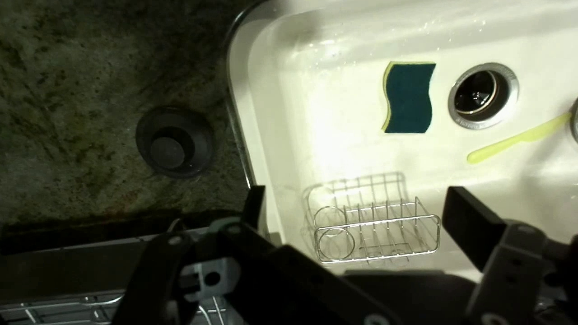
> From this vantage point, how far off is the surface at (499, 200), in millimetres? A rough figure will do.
As far as I can tell, the surface at (499, 200) is 627 mm from the camera.
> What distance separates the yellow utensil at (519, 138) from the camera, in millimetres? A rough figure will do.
The distance from the camera to the yellow utensil at (519, 138) is 576 mm.
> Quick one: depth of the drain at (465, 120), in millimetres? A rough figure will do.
The camera is separated from the drain at (465, 120) by 568 mm.
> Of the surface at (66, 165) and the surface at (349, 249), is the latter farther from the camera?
yes
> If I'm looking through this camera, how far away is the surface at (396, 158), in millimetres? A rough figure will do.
In camera coordinates, the surface at (396, 158) has a depth of 605 mm.
